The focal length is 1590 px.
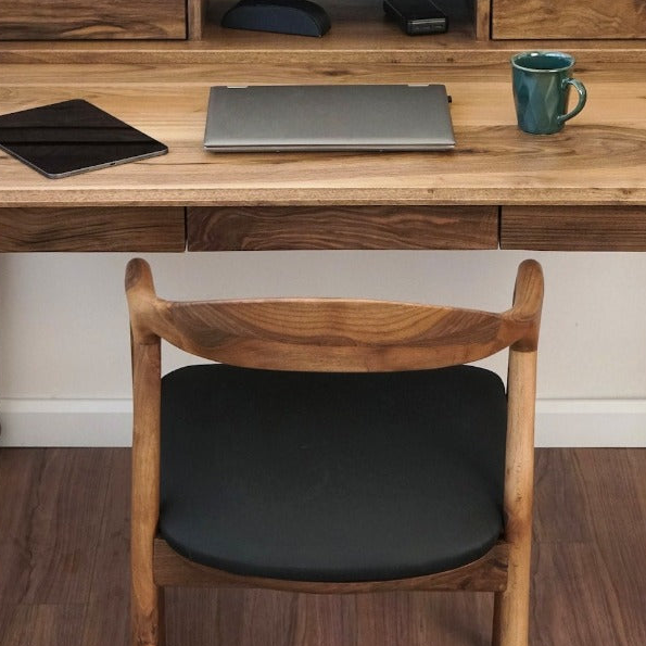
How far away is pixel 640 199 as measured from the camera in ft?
6.17

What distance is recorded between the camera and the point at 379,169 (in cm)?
195

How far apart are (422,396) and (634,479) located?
874 mm

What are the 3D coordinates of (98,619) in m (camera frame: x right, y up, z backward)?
(-0.33, -0.44, -2.38)

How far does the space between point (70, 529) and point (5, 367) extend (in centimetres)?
36

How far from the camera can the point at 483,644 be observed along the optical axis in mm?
2318

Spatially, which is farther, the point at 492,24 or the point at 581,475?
the point at 581,475

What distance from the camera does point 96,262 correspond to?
270cm

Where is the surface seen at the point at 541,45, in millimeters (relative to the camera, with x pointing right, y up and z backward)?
(322, 410, -2330)

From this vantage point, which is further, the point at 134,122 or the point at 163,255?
the point at 163,255

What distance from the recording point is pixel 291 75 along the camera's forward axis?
227 centimetres

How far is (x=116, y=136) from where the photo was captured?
203 centimetres

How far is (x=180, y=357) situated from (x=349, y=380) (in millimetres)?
817

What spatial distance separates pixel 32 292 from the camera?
273 centimetres

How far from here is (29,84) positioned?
224 centimetres

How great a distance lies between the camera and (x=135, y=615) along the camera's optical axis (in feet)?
6.05

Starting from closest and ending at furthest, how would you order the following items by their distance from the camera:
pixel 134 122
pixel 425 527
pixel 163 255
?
pixel 425 527
pixel 134 122
pixel 163 255

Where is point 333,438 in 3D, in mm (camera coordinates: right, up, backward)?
(13, -138, -1914)

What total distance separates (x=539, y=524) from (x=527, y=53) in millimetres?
880

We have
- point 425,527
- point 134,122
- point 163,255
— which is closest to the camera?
point 425,527

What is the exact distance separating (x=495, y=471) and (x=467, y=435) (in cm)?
7

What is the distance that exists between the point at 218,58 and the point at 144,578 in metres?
0.83

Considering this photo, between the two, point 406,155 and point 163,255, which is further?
point 163,255
